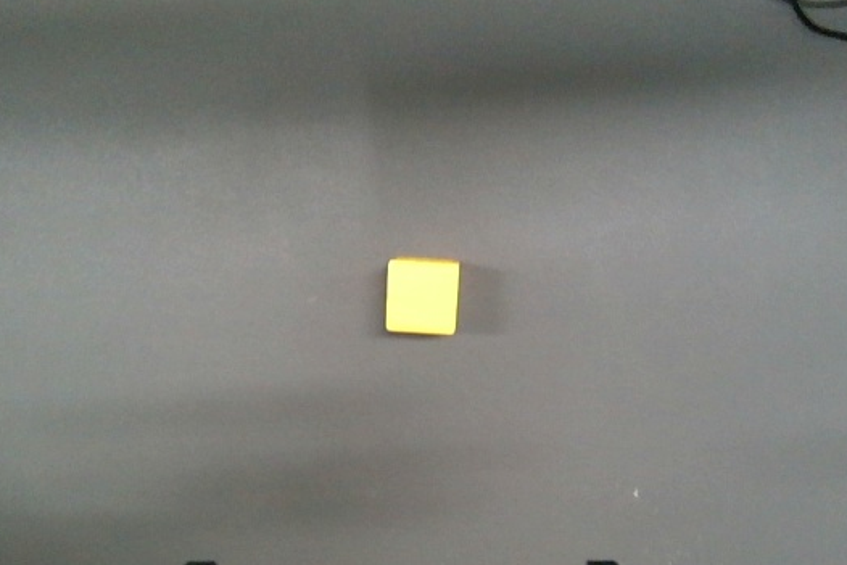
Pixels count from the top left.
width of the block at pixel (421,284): 5.0 cm
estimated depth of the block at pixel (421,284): 43.8 cm
